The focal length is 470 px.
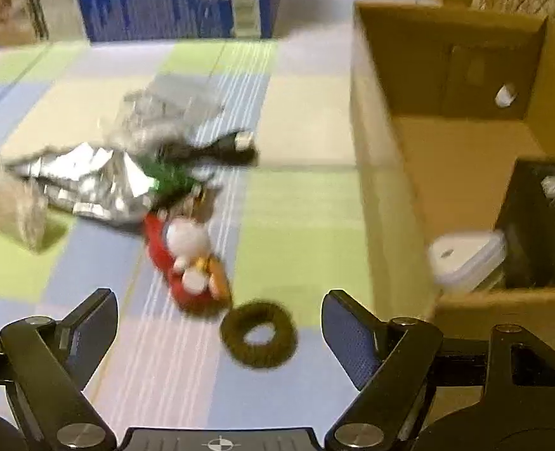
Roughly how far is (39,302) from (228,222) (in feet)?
0.543

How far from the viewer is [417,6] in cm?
39.6

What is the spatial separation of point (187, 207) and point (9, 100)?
358mm

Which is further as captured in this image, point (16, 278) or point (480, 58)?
point (480, 58)

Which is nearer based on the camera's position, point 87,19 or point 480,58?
point 480,58

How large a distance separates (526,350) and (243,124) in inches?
16.88

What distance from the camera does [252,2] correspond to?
578 millimetres

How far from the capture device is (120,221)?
38.8cm

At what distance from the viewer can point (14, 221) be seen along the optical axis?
356mm

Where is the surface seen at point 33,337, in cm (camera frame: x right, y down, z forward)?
(-4.6, 2.2, 8.1)

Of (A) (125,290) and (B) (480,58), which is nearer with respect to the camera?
(A) (125,290)

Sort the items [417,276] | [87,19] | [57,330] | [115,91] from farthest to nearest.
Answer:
[87,19] → [115,91] → [417,276] → [57,330]

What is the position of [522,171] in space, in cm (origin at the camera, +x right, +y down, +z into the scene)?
(17.5, -3.4, 30.5)

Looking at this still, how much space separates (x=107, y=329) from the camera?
0.368 ft

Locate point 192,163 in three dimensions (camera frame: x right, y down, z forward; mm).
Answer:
(-80, -58, 439)

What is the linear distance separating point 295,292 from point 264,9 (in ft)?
1.361

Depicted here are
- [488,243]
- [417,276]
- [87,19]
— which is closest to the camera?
[417,276]

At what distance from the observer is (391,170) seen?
0.253 m

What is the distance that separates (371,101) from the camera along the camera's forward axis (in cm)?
31.3

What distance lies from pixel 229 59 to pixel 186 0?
10.7cm

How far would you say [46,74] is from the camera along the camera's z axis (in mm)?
581

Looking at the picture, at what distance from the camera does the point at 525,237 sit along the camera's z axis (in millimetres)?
290

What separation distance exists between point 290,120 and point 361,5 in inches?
5.64
